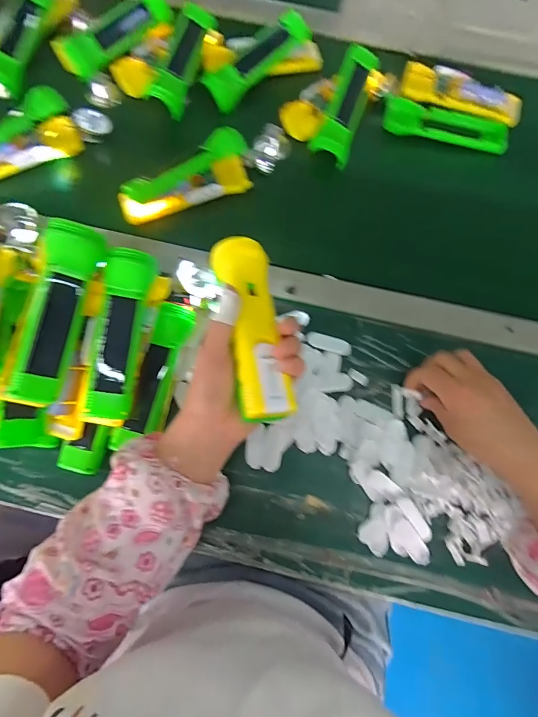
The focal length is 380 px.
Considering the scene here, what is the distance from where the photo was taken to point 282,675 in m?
0.264

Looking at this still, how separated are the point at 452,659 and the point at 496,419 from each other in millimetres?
1121

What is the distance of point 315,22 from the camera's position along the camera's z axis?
59.0 centimetres

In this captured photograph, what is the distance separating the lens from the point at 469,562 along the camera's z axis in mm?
401

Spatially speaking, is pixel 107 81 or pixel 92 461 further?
pixel 107 81

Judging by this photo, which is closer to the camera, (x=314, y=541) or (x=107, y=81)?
(x=314, y=541)

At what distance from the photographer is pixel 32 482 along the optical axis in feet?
1.346

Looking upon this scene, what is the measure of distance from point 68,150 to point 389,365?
506mm

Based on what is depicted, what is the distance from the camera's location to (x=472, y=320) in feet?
1.537

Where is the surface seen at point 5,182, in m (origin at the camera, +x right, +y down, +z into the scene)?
(-0.353, -0.236, 0.512)

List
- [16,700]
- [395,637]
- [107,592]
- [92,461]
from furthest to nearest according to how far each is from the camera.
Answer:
[395,637], [92,461], [107,592], [16,700]

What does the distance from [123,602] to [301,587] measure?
226 mm

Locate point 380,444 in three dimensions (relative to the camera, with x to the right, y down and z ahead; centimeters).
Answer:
(12.3, 9.5, 42.2)

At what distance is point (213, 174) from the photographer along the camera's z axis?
1.603 ft

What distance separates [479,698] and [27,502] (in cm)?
124.8

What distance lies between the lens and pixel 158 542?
31.5 centimetres

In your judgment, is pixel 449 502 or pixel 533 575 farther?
pixel 449 502

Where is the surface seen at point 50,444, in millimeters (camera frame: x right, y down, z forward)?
(-224, 88, 392)

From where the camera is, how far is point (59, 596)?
11.57 inches

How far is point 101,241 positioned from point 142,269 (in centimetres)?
4.5

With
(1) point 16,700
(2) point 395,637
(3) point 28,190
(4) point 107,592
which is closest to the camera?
(1) point 16,700

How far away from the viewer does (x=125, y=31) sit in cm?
54.6

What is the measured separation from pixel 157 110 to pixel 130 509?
55.7 cm
